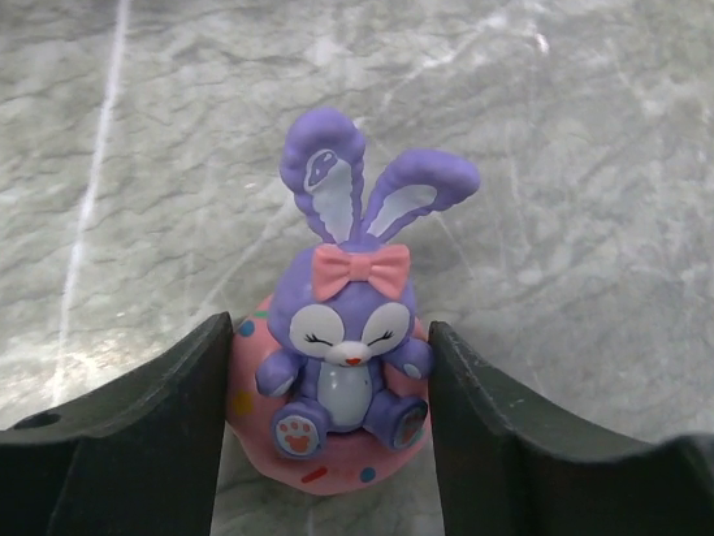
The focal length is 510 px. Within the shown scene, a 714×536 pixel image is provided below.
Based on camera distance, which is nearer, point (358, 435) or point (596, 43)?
point (358, 435)

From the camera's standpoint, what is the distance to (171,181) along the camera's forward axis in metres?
0.164

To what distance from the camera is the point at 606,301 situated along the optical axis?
184 millimetres

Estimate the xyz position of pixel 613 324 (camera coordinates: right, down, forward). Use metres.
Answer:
(0.092, 0.020, 0.182)

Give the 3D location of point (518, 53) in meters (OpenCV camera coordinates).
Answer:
(0.063, -0.084, 0.199)

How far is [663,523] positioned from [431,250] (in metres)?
0.138

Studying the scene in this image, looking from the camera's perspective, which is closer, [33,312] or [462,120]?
[33,312]

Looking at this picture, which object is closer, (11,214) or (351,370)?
(351,370)

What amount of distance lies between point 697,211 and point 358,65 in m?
0.144

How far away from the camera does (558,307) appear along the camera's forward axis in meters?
0.179

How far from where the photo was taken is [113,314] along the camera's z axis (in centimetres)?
15.2

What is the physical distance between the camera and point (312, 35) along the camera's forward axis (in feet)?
0.603

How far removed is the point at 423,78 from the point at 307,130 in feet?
0.364

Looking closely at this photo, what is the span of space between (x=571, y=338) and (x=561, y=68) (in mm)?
107

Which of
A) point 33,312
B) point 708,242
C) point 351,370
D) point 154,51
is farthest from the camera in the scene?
point 708,242

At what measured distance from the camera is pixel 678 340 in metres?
0.186

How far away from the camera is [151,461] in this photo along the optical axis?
82 mm

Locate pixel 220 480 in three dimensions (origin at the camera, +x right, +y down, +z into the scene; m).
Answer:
(-0.040, 0.062, 0.148)

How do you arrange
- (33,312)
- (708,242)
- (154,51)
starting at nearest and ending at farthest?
1. (33,312)
2. (154,51)
3. (708,242)

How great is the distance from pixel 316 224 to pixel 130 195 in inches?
3.21

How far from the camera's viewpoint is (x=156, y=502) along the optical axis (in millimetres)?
84

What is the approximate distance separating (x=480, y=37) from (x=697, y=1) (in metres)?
0.108

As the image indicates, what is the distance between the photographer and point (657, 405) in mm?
179
